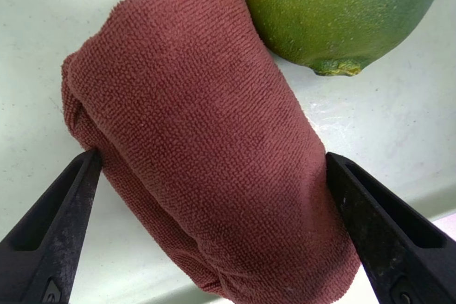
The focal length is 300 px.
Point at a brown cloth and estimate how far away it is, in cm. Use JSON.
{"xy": [182, 107], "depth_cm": 8.7}
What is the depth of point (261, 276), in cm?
9.9
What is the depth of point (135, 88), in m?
0.087
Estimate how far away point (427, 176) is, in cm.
15.8
